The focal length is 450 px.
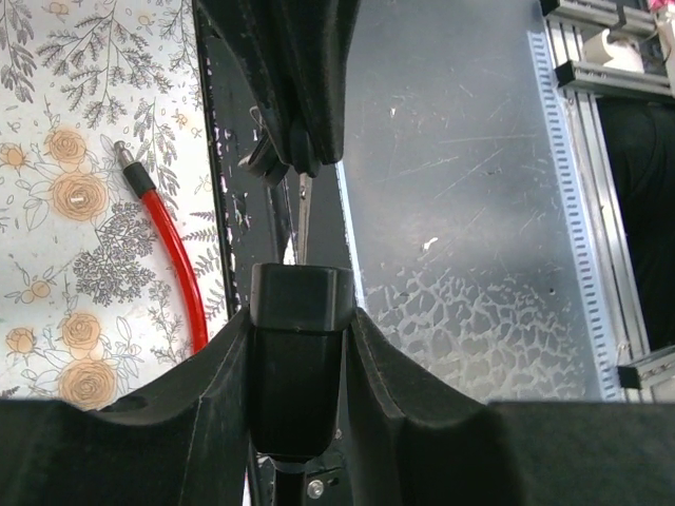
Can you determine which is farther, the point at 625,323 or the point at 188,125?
the point at 625,323

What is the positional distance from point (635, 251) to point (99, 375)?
0.78 meters

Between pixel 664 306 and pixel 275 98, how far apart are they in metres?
0.85

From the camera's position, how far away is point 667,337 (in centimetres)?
73.6

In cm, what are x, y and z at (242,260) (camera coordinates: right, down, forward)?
(-8.6, 0.7, 40.1)

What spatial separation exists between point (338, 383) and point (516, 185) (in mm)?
535

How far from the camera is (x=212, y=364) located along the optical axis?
0.09 meters

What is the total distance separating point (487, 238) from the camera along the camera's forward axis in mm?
547

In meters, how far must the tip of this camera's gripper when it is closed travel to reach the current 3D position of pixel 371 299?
0.31

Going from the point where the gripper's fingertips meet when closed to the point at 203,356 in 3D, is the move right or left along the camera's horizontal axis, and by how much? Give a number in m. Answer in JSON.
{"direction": "left", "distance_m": 0.018}

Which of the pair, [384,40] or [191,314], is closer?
[191,314]

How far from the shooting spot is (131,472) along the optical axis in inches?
1.67

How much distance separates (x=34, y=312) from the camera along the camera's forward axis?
318 mm

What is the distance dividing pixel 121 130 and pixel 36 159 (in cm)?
6.9

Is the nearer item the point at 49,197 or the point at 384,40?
the point at 49,197

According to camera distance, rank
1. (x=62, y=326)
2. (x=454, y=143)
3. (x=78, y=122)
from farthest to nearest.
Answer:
1. (x=454, y=143)
2. (x=78, y=122)
3. (x=62, y=326)

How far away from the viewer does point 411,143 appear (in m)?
0.52

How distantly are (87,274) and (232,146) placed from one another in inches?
6.64

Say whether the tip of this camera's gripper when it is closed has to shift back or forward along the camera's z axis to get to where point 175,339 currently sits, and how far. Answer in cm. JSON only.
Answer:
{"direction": "forward", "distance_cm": 21.4}

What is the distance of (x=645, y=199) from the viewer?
0.76 metres

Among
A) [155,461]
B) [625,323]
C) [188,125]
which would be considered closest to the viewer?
[155,461]

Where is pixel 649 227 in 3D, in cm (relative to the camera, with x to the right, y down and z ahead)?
(51.1, -4.2, 77.4)

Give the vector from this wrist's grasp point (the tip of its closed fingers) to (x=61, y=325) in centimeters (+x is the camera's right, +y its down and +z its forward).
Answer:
(-19.5, 3.4, 17.7)

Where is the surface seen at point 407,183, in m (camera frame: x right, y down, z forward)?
(0.075, -0.075, 0.502)

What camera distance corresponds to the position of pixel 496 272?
54.4 centimetres

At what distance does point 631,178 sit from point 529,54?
26.6 centimetres

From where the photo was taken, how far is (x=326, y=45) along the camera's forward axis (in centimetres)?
10.0
